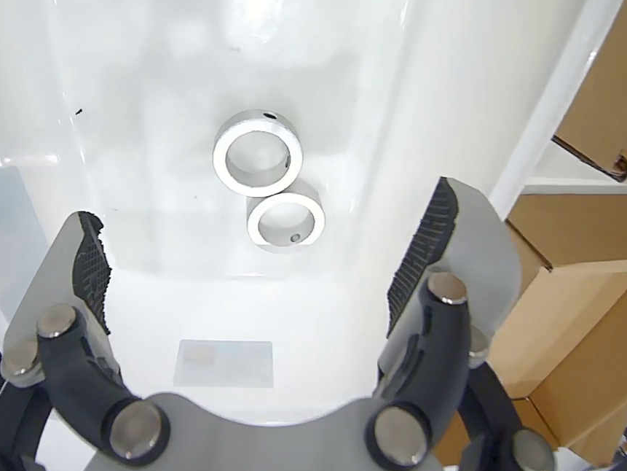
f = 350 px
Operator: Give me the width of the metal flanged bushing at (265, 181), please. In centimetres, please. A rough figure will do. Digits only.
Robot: 5
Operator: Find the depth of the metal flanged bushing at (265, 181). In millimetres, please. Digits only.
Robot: 210
